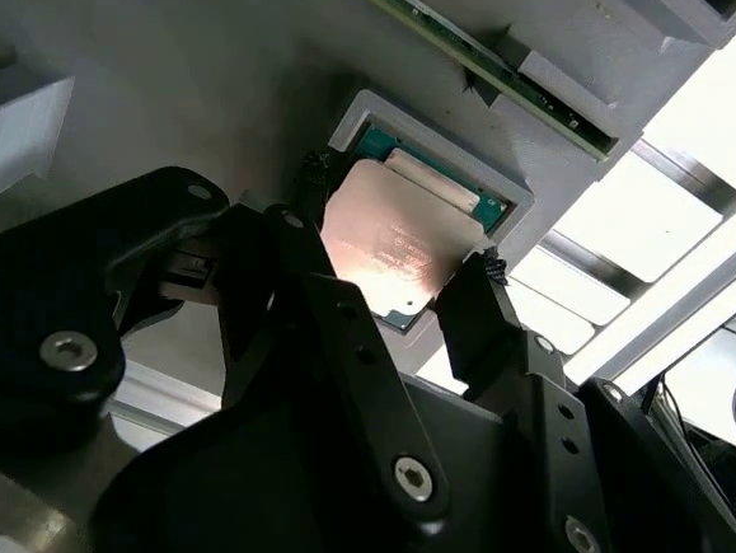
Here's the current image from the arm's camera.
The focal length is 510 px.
<question>Hey, which is nearer the camera, pixel (111, 247) or pixel (462, 101)?</question>
<answer>pixel (111, 247)</answer>
<question>What depth does the camera see pixel (224, 179) at? Measure in cm. Number only.</question>
<answer>14.9</answer>
<question>For this image, is pixel (715, 351) less than 50 centimetres away from the camera?</question>
<answer>No.</answer>
